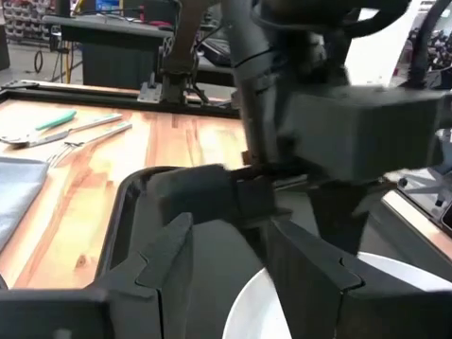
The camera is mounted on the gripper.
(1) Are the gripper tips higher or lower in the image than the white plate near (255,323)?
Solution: Higher.
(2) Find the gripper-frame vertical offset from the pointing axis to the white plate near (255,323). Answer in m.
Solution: Down by 0.134m.
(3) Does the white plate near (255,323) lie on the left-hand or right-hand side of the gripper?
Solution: Right.
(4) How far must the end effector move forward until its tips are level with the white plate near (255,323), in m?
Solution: Approximately 0.085m.
